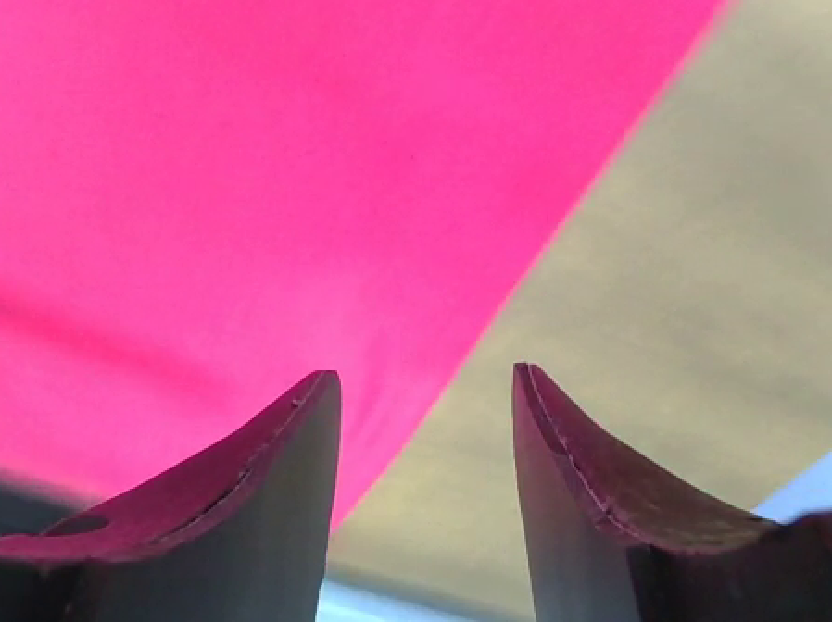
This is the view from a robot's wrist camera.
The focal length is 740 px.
fingertip plane to the pink cloth at [230, 115] (centimetres):
8
gripper lateral delta to the pink cloth at [230, 115] (centimetres; count right as positive):
-5
